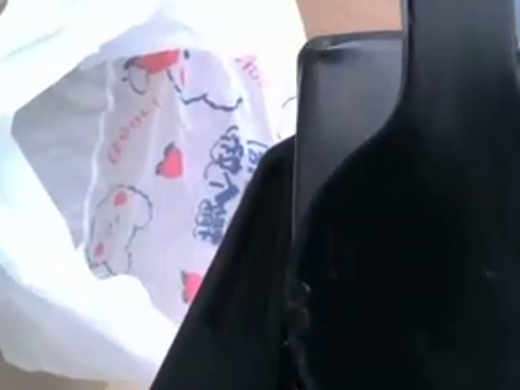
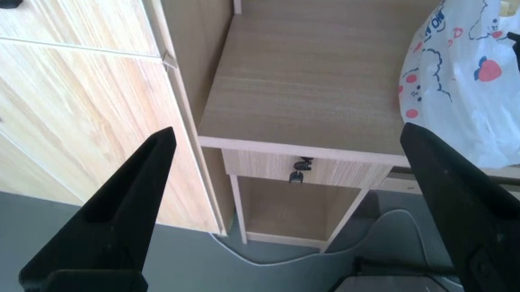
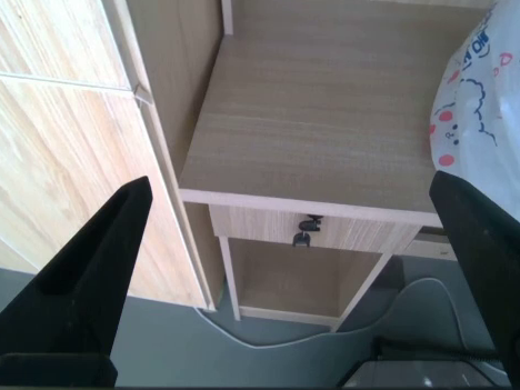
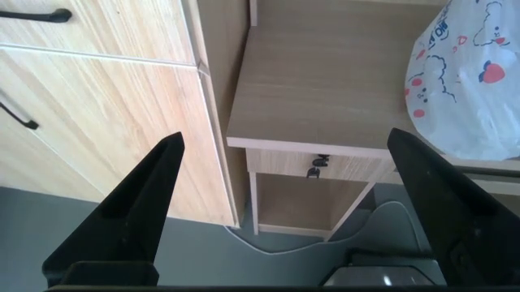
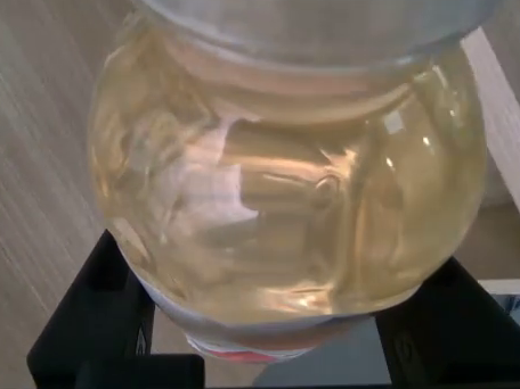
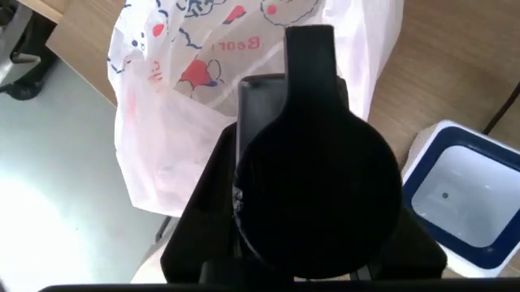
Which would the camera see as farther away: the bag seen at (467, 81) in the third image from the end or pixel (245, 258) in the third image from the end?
Pixel (245, 258) in the third image from the end.
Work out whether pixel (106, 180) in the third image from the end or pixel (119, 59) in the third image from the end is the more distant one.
Pixel (106, 180) in the third image from the end.
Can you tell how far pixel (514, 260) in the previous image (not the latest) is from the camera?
Approximately 0.333 meters.
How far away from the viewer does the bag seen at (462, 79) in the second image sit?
Approximately 0.383 meters.
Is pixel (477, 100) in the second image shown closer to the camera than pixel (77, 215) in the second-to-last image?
No.
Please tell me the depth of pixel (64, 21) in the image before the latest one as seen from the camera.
Approximately 0.353 meters.
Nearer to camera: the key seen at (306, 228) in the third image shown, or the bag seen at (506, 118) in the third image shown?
The bag.
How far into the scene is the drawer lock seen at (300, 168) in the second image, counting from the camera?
Approximately 0.493 meters.
